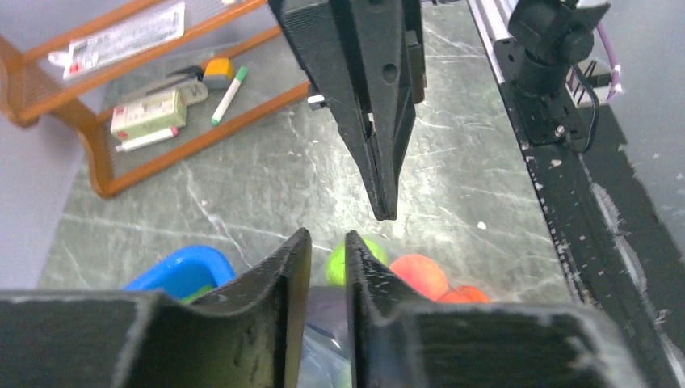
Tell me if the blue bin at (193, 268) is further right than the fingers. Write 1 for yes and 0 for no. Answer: 0
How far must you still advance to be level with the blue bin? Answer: 0.077 m.
